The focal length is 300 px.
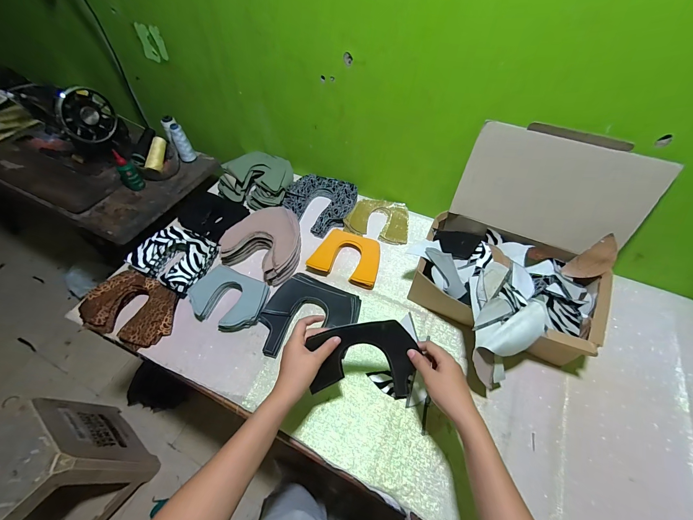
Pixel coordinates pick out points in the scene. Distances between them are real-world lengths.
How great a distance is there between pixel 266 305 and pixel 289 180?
0.365m

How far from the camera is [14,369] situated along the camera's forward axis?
1203mm

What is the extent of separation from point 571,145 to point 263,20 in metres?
0.650

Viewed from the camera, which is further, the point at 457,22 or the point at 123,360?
the point at 123,360

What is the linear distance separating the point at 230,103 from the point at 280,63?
22.2 centimetres

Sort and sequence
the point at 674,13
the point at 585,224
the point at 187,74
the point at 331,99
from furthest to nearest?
the point at 187,74
the point at 331,99
the point at 585,224
the point at 674,13

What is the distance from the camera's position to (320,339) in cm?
44.7

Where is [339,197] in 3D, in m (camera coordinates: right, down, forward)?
(-0.018, -0.168, 0.796)

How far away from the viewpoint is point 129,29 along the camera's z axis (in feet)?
2.457

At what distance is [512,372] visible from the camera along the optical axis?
557 millimetres

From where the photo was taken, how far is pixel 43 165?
0.856 metres

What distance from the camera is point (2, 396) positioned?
3.817 feet

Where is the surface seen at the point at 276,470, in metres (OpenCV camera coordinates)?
(-0.235, 0.701, 0.989)

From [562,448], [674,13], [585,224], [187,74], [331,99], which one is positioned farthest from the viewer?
[187,74]

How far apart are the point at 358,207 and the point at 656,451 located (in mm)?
715

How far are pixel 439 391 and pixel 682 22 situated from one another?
0.568 metres

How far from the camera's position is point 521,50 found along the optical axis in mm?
468

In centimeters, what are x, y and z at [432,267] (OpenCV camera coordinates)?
(16.9, 1.4, 58.4)

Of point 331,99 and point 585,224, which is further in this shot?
point 331,99

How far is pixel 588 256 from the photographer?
57.5 centimetres

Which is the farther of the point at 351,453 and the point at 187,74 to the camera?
the point at 187,74

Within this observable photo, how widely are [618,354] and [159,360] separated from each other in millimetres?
880

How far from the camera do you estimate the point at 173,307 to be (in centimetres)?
62.6
